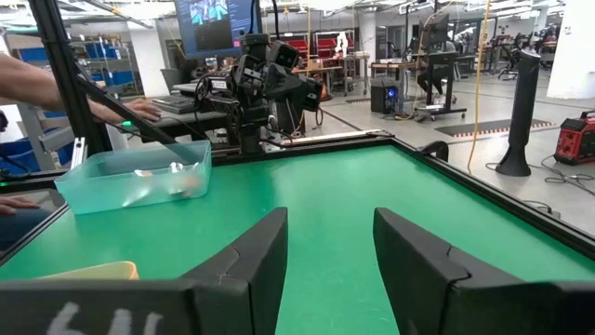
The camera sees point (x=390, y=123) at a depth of 479.2 cm.
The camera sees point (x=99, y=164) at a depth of 68.0 cm.
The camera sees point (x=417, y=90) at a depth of 530.0 cm.
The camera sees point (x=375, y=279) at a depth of 33.8 cm.
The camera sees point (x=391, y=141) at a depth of 82.6 cm.
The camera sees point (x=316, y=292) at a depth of 32.6 cm.
